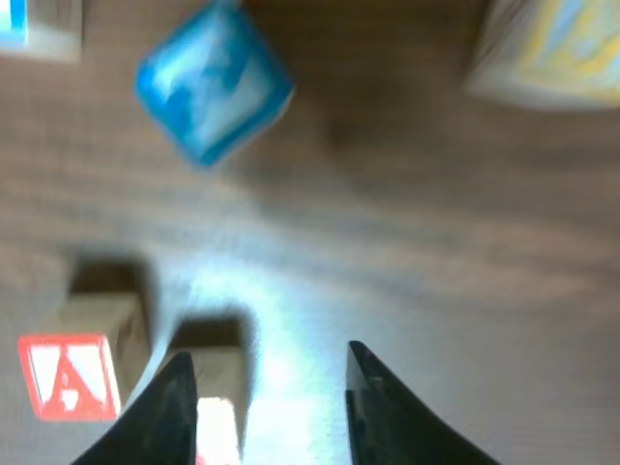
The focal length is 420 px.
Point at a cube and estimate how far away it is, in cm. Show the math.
Position in the image: (216, 85)
Endpoints: (172, 34), (256, 135)
Span in the image = sqrt((256 - 172)^2 + (135 - 34)^2) = 131 px
True span ≈ 3.1 cm
Distance from the camera = focal length * true span / span in the image = 420 * 3.1 / 131 = 9.9 cm
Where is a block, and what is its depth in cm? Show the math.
Position in the image: (84, 357)
Endpoints: (21, 360), (149, 355)
Span in the image = sqrt((149 - 21)^2 + (360 - 355)^2) = 128 px
True span ≈ 4.1 cm
Distance from the camera = focal length * true span / span in the image = 420 * 4.1 / 128 = 13.5 cm
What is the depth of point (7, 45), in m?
0.13
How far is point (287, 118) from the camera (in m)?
0.13
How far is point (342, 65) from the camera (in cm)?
12.8
